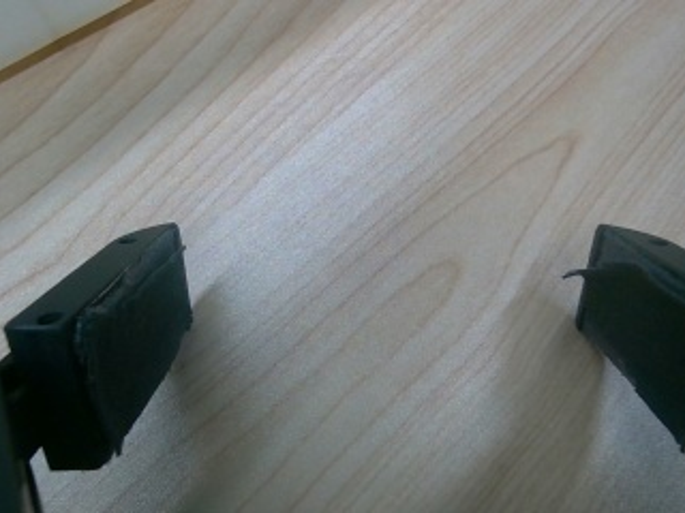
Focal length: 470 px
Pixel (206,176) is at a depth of five inches.
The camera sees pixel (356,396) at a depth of four inches.
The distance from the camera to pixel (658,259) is three inches.
